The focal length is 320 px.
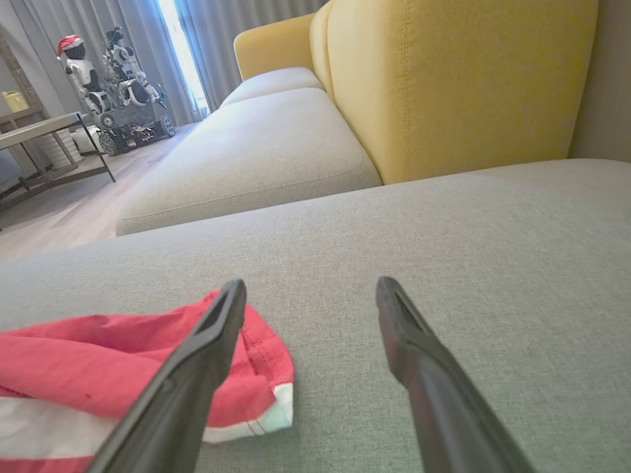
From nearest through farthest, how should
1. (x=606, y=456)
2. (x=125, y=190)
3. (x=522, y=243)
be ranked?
(x=606, y=456)
(x=522, y=243)
(x=125, y=190)

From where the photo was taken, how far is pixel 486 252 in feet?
0.895

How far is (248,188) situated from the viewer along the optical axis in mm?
633

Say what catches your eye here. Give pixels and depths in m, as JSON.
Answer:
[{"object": "wood floor", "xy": [56, 220], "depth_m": 1.764}, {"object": "yellow backrest", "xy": [449, 86], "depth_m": 0.506}]

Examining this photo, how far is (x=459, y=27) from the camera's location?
1.533 feet

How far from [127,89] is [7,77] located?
987mm

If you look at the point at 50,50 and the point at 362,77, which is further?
the point at 50,50

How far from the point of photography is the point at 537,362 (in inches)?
7.27

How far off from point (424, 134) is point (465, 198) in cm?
22.1

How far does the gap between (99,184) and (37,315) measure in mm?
2311

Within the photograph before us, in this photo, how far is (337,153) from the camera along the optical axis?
69.4 cm

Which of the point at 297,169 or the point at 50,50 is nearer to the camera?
the point at 297,169

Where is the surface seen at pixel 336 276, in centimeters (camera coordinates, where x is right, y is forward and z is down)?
(1.8, 27.6, 3.5)

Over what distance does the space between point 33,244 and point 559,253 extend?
6.725 feet

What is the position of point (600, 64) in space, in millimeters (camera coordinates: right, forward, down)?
(425, 494, -257)

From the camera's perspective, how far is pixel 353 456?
6.30 inches

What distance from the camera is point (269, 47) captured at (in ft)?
8.641

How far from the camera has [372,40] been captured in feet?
1.926
